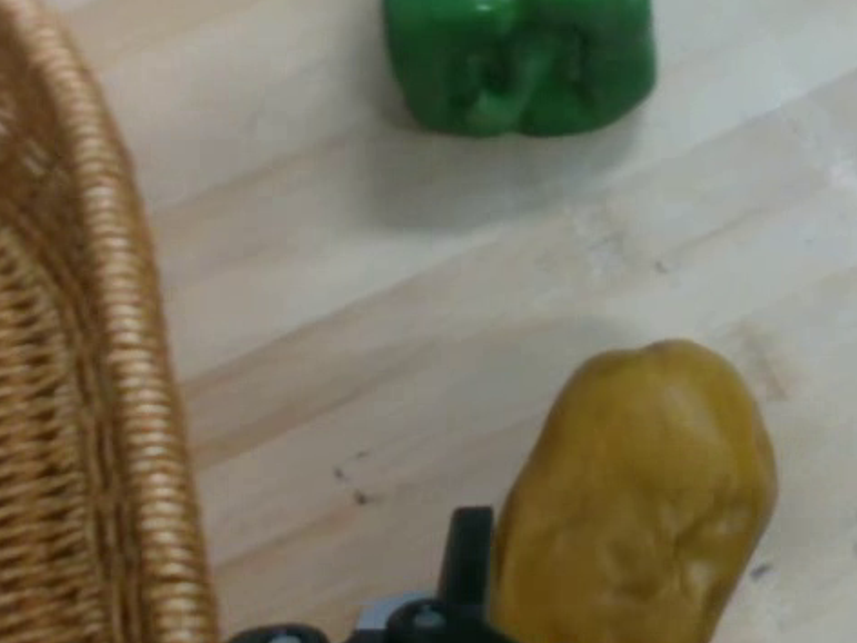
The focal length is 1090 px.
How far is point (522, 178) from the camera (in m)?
0.30
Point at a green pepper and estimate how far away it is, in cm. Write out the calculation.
Pixel: (518, 17)
Opposite edges: (385, 21), (650, 21)
Span in the image = 650 - 385 = 265 px
Actual span ≈ 6.1 cm
Distance from the camera = focal length · actual span / span in the image = 1090 · 6.1 / 265 = 25.1 cm
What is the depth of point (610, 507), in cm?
21.4
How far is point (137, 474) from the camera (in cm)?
24.9
